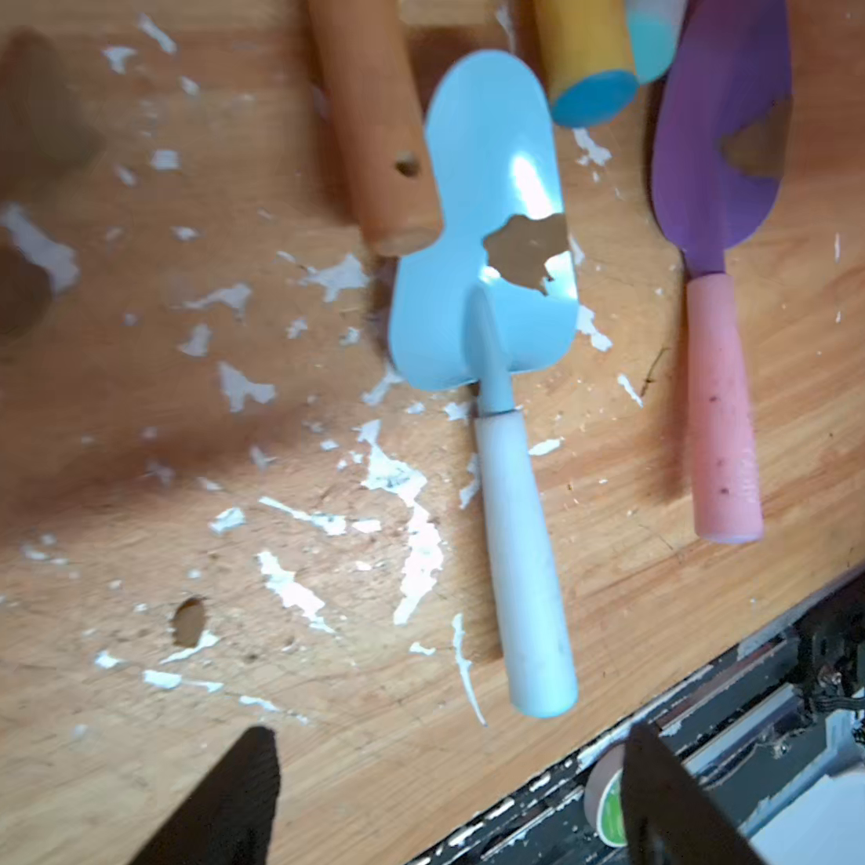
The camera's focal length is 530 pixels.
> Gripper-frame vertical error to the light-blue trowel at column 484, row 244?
It's 0.068 meters up in the gripper's frame.
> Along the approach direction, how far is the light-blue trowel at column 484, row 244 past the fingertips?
0.123 meters along the approach axis.
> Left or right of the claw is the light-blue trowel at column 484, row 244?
Right, as far as I can tell.
